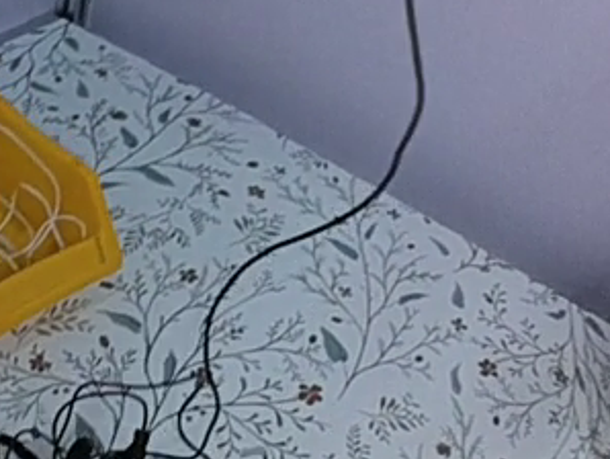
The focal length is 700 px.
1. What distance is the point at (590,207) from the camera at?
66.6cm
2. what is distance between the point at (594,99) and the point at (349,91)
24.9cm
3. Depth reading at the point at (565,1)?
57.8cm
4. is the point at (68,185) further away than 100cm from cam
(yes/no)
no
